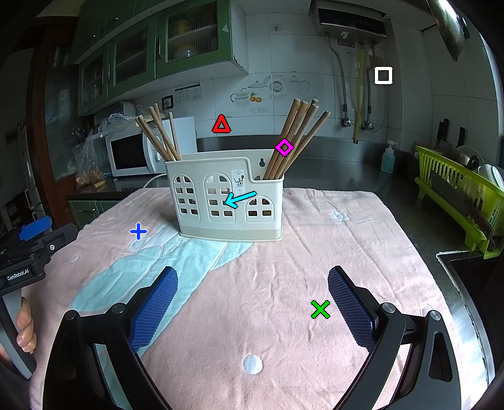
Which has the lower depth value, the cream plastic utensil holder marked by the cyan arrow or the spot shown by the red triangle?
The cream plastic utensil holder marked by the cyan arrow
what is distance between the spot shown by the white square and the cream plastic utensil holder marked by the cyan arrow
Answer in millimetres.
1123 millimeters
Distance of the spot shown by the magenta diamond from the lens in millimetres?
233 millimeters
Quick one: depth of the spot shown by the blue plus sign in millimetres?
373 millimeters
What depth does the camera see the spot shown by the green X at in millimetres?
200 millimeters
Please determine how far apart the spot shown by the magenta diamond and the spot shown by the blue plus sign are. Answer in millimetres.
342 millimeters
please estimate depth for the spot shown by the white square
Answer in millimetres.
663 millimeters
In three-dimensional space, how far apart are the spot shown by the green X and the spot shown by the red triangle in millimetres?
1057 millimeters
